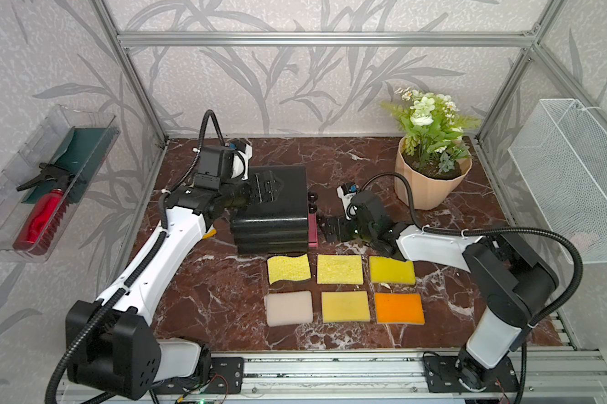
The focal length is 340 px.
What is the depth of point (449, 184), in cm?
90.3
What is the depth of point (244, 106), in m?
1.173
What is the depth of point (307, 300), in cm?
84.5
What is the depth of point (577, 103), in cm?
79.7
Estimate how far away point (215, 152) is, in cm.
61.9
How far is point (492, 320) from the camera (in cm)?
54.9
